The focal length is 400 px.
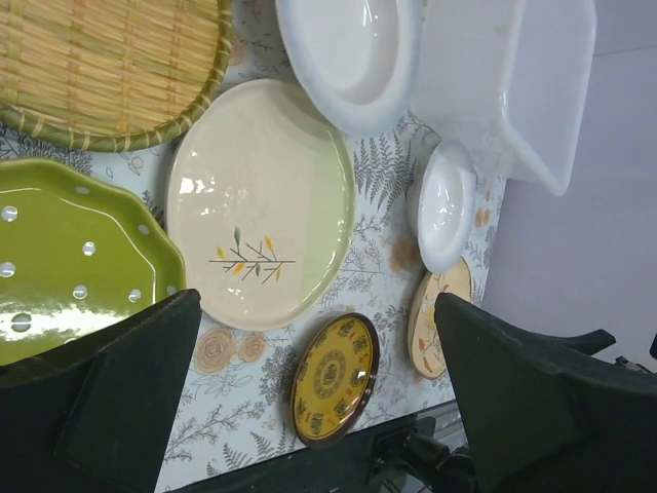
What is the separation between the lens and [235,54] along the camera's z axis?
306mm

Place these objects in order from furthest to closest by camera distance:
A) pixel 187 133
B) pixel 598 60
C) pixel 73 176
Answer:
pixel 598 60 > pixel 187 133 > pixel 73 176

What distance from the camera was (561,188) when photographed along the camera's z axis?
0.65m

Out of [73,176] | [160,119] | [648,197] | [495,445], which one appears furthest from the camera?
[648,197]

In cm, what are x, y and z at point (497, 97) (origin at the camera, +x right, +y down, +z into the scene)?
(17.4, -15.1, 39.3)

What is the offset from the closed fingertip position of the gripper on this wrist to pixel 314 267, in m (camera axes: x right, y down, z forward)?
(-0.004, -0.001, 0.249)

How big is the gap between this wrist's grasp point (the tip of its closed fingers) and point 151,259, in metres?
0.16

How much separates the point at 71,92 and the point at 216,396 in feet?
0.81

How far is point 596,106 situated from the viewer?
30.48 inches

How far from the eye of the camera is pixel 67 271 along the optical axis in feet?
0.76

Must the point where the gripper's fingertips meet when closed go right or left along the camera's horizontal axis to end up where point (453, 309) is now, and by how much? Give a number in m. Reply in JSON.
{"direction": "right", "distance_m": 0.044}

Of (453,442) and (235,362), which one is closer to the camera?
(235,362)

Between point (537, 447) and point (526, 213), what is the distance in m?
0.85

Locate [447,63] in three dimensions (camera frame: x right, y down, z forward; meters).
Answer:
(0.141, -0.208, 0.444)

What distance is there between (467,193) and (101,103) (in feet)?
1.65

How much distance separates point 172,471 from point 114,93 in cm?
28.0

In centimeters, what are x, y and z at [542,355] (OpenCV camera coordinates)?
(4.7, 2.2, 8.4)

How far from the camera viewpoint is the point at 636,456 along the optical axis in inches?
2.28

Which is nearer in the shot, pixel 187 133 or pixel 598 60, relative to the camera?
pixel 187 133

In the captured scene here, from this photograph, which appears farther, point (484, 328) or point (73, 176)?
point (73, 176)

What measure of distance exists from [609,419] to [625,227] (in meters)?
0.83

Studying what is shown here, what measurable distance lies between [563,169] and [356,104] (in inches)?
19.12

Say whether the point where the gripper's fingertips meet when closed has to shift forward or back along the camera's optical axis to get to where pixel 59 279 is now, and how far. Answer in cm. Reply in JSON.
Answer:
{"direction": "forward", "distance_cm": 7.9}

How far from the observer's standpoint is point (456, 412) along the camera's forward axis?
0.79 metres

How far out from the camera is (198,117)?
0.27 m

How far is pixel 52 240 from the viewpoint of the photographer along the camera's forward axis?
0.22 meters

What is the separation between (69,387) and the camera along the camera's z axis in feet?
0.24
